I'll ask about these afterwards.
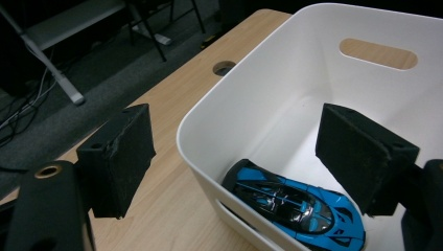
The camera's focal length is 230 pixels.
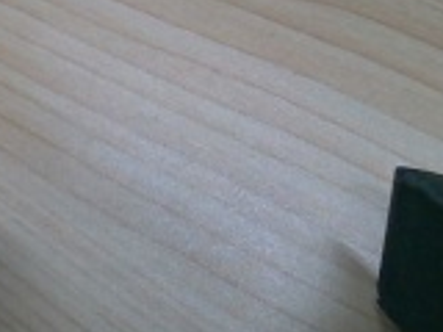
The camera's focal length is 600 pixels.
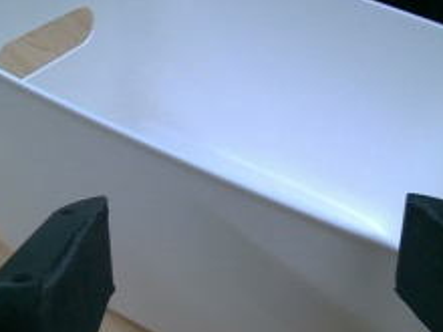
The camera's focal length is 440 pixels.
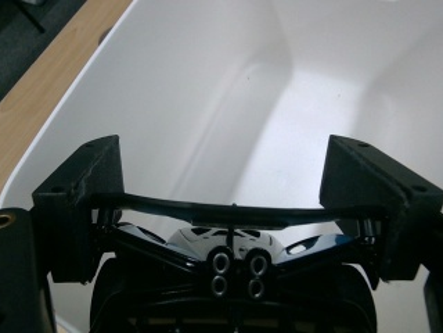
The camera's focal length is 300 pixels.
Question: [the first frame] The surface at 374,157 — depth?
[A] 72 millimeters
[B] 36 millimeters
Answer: A

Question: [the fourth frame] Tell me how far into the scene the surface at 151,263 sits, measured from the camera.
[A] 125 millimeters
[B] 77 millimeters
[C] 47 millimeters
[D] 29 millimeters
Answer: B

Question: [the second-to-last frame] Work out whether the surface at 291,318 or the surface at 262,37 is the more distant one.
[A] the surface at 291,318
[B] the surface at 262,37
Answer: B

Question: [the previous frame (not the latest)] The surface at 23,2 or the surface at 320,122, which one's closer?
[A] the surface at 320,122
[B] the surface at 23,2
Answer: B

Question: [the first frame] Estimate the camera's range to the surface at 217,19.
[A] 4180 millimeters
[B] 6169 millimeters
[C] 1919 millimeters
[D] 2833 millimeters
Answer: C

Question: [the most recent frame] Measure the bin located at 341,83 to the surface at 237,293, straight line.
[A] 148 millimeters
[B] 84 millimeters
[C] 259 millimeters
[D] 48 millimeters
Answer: C

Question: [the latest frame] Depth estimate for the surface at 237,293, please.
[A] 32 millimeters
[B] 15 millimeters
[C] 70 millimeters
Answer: C

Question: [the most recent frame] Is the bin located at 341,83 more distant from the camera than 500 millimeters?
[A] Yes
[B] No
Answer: B

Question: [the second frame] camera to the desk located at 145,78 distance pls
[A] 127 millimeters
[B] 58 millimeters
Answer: A

